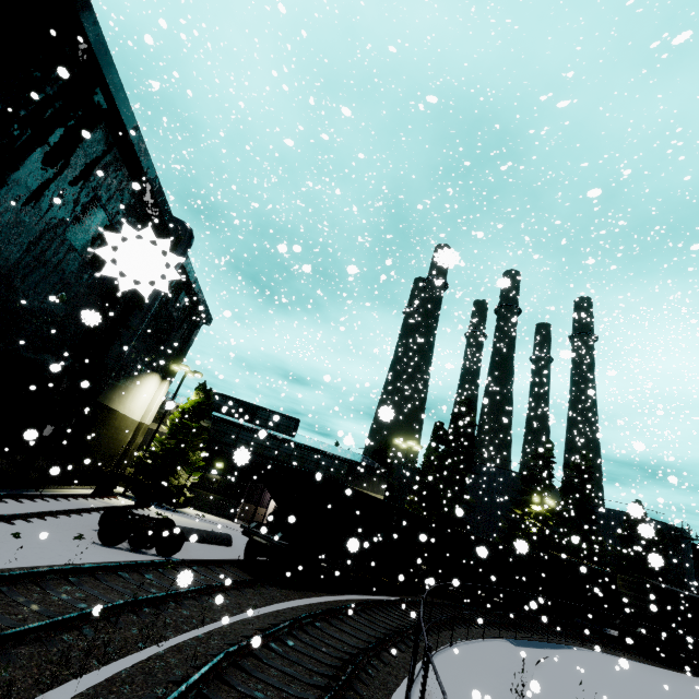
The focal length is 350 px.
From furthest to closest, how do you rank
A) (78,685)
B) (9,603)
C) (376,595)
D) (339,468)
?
1. (339,468)
2. (376,595)
3. (9,603)
4. (78,685)

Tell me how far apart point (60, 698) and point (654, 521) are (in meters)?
63.3

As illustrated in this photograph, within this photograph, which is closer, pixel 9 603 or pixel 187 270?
pixel 9 603

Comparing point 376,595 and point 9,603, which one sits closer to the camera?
point 9,603

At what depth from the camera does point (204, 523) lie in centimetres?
2386

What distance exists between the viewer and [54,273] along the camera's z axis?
49.4 feet

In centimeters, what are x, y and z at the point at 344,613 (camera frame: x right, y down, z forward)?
(-18, 946, 1253)

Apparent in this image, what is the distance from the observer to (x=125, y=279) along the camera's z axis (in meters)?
0.84

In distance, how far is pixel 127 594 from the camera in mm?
8539

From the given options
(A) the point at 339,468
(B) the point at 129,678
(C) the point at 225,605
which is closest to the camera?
(B) the point at 129,678

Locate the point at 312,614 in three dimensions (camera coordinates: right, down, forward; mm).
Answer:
(-1120, 8105, 10695)

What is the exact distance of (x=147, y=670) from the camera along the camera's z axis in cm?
601

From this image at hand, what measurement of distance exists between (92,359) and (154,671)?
58.4ft

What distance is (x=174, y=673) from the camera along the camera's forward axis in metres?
6.03

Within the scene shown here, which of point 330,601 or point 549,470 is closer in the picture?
point 330,601

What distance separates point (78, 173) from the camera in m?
14.5

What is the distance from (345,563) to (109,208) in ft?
67.3

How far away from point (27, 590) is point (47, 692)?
3.41 meters

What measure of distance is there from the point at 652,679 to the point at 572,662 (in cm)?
613

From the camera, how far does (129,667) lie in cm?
600

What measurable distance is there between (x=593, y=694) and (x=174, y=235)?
1133 inches

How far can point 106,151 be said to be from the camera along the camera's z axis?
15.5 m

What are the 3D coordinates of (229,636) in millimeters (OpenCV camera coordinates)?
(-2791, 6691, 8156)
